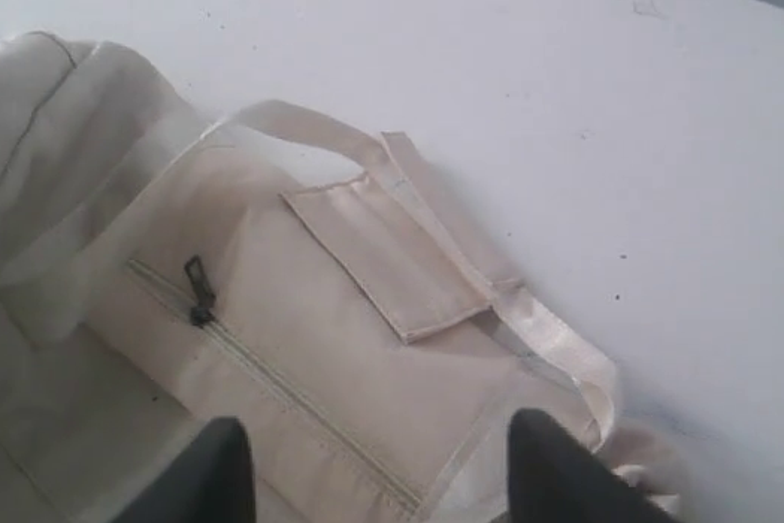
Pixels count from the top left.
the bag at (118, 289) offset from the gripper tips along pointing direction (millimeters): 227
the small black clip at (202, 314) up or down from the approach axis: down
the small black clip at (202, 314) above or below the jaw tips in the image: above
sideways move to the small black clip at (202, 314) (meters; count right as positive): -0.075
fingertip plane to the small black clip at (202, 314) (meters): 0.217
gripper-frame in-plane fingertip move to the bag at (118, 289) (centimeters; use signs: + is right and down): -11.6, 5.5
